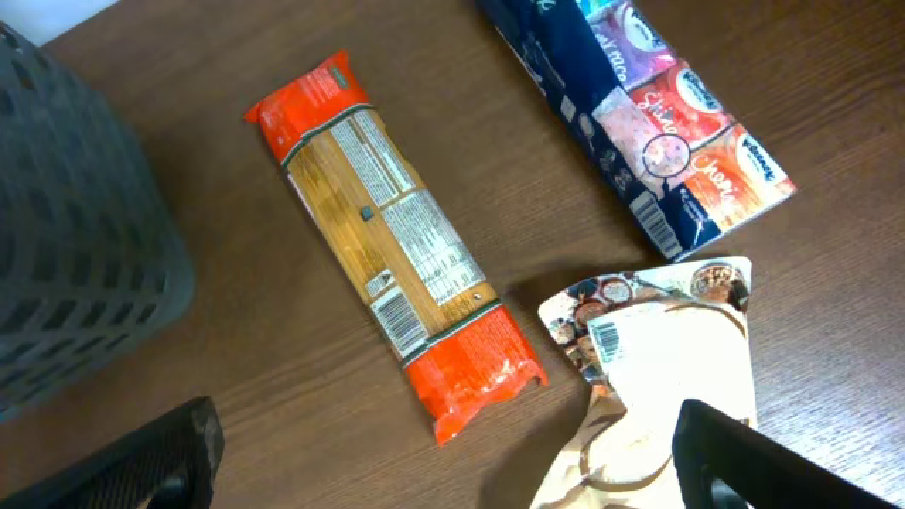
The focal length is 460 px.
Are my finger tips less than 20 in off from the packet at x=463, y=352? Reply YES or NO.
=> YES
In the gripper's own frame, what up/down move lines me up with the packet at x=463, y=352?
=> 4.5 in down
